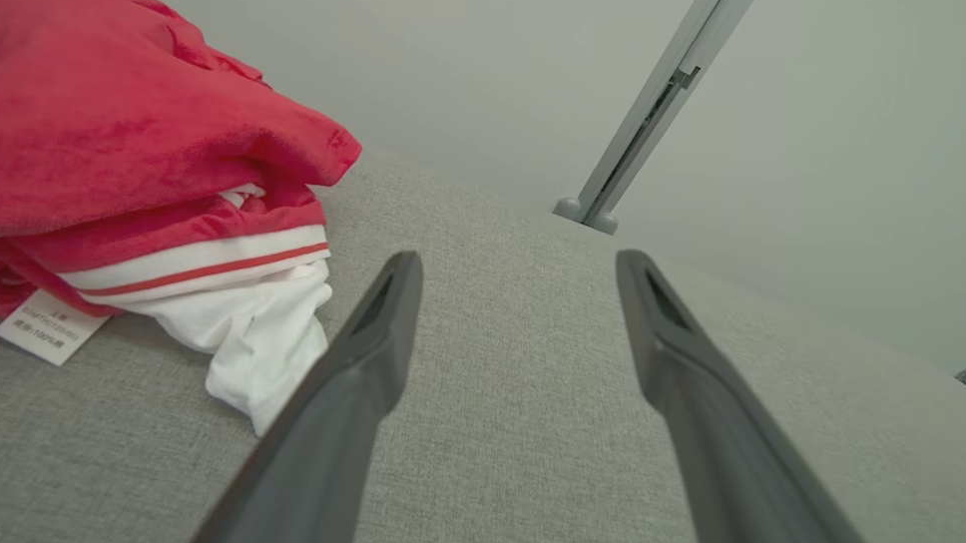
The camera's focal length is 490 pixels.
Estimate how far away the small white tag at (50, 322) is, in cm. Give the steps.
True size ≈ 2.0 cm
Edges: (36, 354), (61, 302)
Size in pixels = √((61 − 36)² + (354 − 302)²) = 58 px
Distance from the camera = focal length × true size ÷ size in pixels = 490 × 2.0 ÷ 58 = 16.9 cm
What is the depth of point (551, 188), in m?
0.803
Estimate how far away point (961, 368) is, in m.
1.070
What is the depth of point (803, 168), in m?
0.787
